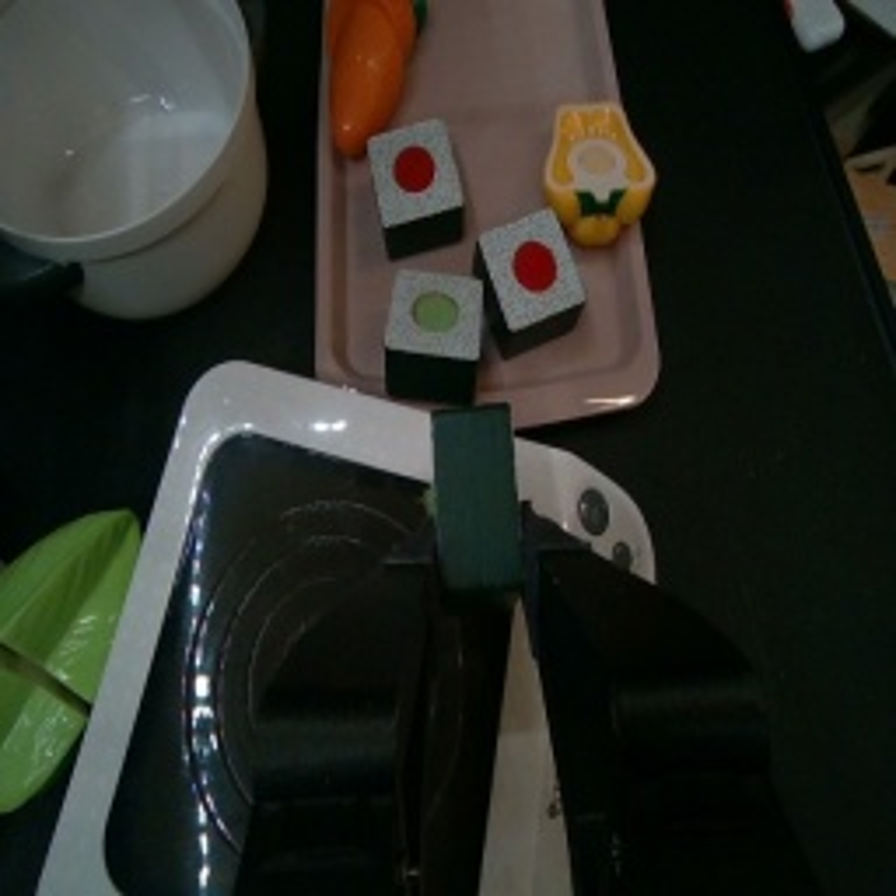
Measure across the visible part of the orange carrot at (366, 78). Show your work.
Physical size ≈ 3.7 cm
Opposite edges: (330, 78), (404, 78)
Size in the image = 404 - 330 = 74 px
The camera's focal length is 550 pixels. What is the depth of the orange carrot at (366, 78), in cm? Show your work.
Depth = focal length · physical size / size in the image = 550 · 3.7 / 74 = 27.5 cm
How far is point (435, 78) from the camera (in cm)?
30.2
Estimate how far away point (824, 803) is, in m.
0.211
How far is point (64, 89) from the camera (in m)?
0.268
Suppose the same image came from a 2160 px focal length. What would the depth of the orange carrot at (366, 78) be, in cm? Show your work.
Depth = focal length · physical size / size in the image = 2160 · 3.7 / 74 = 108.0 cm
